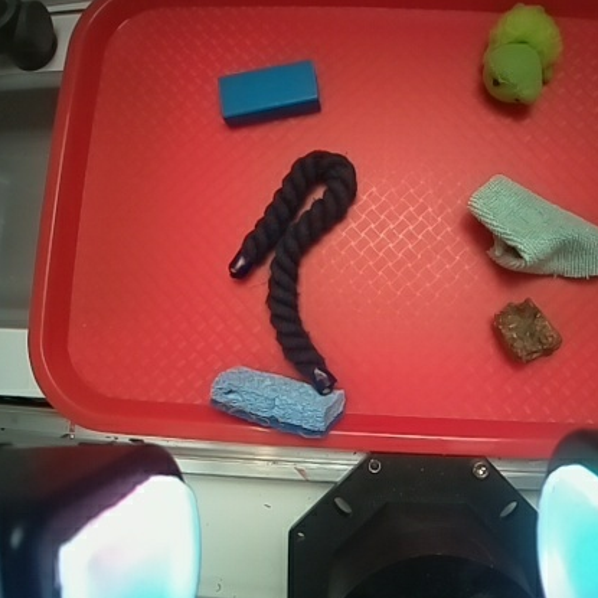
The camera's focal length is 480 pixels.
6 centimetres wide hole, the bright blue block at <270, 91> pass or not yes
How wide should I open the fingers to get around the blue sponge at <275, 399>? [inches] Just about 1.1 inches.
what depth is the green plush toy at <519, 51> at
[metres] 0.272 metres or so.
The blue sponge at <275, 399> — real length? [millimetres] Roughly 73 millimetres.
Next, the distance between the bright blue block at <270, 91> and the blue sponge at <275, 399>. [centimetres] Just about 18.6 centimetres.
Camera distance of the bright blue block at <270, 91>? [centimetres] About 28.9 centimetres.
